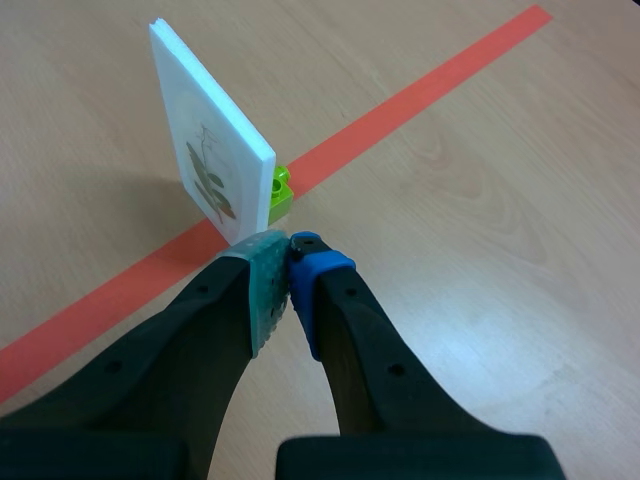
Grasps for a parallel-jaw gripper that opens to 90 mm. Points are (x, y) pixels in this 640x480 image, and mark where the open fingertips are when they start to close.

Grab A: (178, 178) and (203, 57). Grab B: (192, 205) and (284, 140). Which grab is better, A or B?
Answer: B

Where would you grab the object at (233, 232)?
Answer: [[156, 79], [283, 210]]

